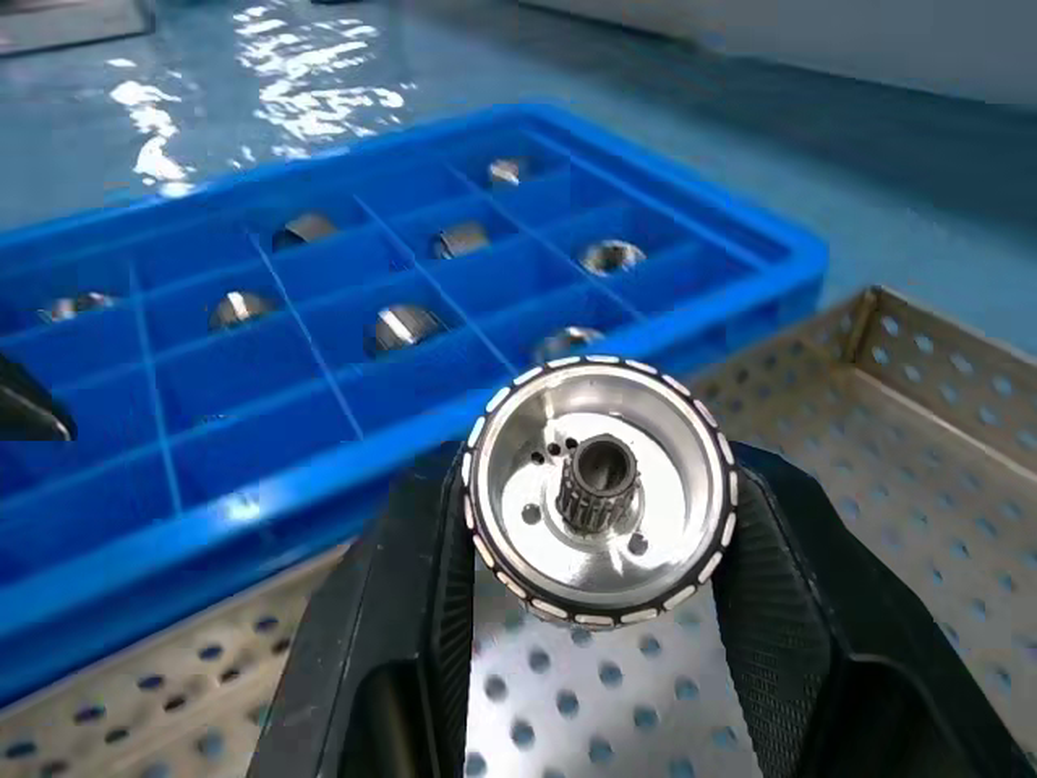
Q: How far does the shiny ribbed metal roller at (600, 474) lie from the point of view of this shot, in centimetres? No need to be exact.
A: The shiny ribbed metal roller at (600, 474) lies at roughly 8 centimetres from the camera.
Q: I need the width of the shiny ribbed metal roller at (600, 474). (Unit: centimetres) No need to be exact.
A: Side to side, the width of the shiny ribbed metal roller at (600, 474) is about 3 centimetres.
